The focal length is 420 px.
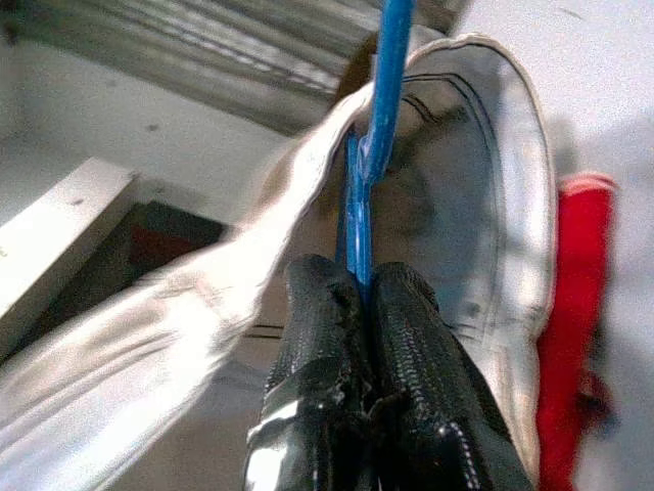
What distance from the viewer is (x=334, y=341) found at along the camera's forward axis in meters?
0.064

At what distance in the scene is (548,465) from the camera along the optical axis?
0.185 meters

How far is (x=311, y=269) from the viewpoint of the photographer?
3.30 inches

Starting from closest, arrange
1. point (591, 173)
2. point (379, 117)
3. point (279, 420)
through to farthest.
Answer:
point (279, 420) → point (379, 117) → point (591, 173)

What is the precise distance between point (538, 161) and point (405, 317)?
0.179 meters

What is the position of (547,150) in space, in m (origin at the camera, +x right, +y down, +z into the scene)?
(0.113, -0.046, 0.210)

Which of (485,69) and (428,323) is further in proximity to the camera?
(485,69)

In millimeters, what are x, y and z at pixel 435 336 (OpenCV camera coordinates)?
(18, 15, 66)

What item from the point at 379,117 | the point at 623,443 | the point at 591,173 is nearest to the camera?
the point at 379,117

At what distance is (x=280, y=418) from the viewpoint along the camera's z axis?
0.056 metres

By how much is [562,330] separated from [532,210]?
62 mm

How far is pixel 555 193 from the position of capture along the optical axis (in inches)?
8.42

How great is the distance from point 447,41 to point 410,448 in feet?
0.489

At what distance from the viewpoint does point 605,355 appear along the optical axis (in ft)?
0.605

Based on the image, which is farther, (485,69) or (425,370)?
(485,69)

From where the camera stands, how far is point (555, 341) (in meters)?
0.199

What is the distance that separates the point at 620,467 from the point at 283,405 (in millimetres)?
175

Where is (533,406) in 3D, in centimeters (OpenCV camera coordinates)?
(9.7, 7.8, 19.2)

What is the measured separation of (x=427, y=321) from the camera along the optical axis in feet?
0.227

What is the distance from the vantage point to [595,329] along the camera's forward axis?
0.634 ft

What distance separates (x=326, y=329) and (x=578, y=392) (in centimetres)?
17.7

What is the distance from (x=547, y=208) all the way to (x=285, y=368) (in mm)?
197
